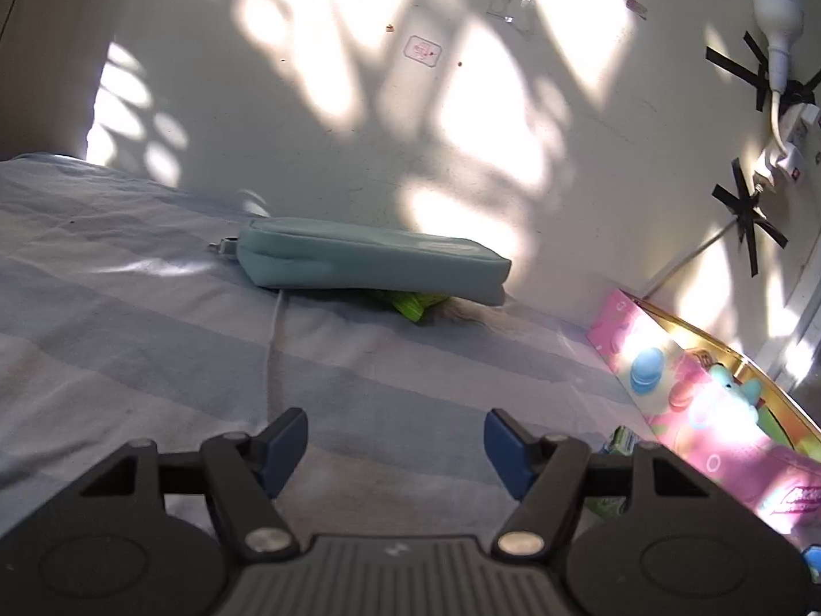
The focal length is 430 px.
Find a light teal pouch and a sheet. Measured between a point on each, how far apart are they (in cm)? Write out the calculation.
Light teal pouch: pixel (370, 260), depth: about 29.1 cm
Sheet: pixel (118, 320), depth: about 19.4 cm
Difference in the image plane: about 13.7 cm
Depth difference = 29.1 - 19.4 = 9.7 cm
Straight-line distance = sqrt(difference in the image plane^2 + depth difference^2) = sqrt(13.7^2 + 9.7^2) = 16.8 cm
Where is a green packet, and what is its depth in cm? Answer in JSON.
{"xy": [412, 306], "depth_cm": 31.3}
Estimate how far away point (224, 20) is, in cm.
32.9
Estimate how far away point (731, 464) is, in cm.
21.8
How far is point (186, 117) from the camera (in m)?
0.375
